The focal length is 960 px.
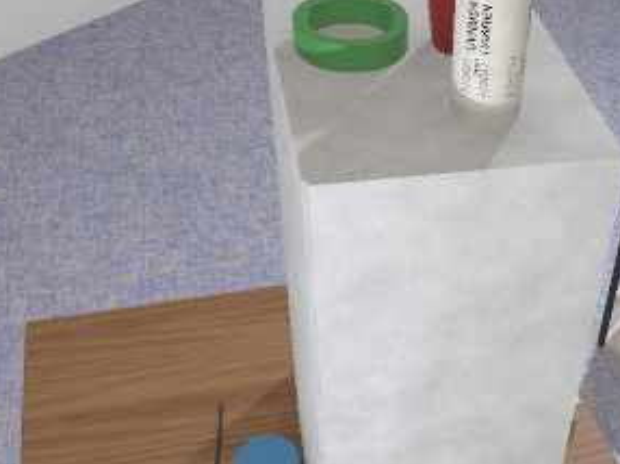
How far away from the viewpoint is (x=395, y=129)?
735mm

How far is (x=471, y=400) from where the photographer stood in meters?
0.84

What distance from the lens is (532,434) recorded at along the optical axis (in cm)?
88.5

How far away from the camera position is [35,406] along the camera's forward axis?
136.8cm

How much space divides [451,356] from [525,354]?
68 millimetres

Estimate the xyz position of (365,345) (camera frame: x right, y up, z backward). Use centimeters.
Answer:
(4.4, -9.3, -78.2)

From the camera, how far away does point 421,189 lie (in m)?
0.69

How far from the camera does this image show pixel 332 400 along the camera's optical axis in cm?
81.8

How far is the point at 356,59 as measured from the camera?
0.80 meters

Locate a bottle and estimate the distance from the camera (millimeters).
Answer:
(493,14), 675 millimeters

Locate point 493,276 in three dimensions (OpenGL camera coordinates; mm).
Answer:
(145, -34, -753)

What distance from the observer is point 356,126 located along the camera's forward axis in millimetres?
738
